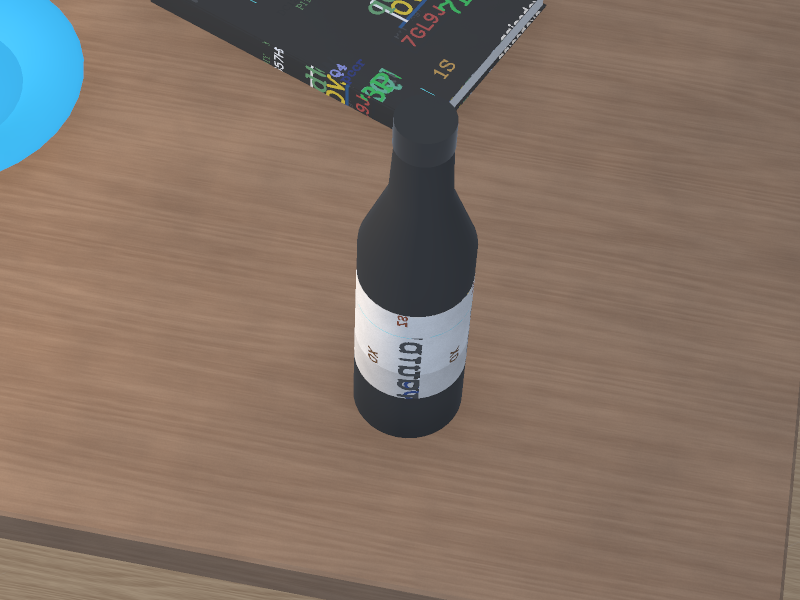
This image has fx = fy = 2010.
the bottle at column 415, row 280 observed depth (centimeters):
97.6
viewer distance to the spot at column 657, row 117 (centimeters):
123.0
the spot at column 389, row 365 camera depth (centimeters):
103.8
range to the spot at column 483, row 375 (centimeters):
111.7
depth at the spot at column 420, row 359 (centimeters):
102.9
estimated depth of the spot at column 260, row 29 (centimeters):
123.7
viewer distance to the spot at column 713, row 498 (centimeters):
107.7
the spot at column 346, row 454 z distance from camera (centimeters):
108.5
